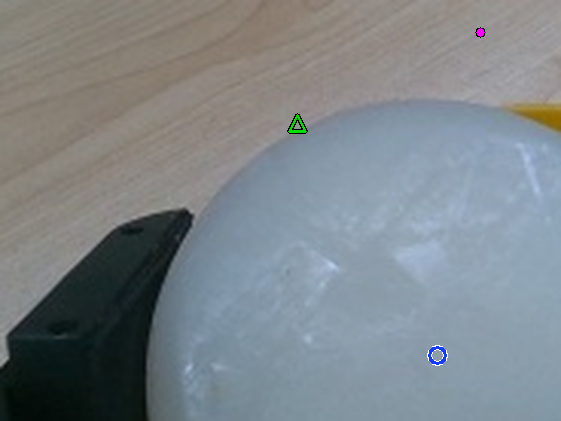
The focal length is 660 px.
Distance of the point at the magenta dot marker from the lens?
18.5 centimetres.
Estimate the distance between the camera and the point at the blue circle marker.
6.6 centimetres.
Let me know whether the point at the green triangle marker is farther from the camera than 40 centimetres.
No.
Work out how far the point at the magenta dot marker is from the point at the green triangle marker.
6.0 centimetres.
